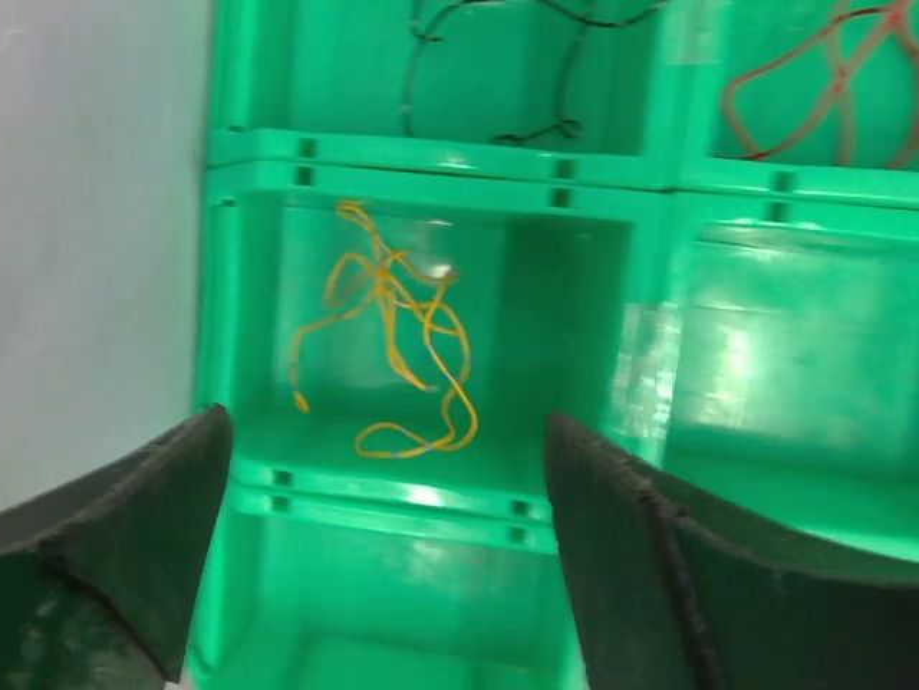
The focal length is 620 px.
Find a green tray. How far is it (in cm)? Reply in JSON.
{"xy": [322, 61], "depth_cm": 28.8}
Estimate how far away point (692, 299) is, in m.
0.283
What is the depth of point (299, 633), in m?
0.325
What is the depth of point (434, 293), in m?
0.296
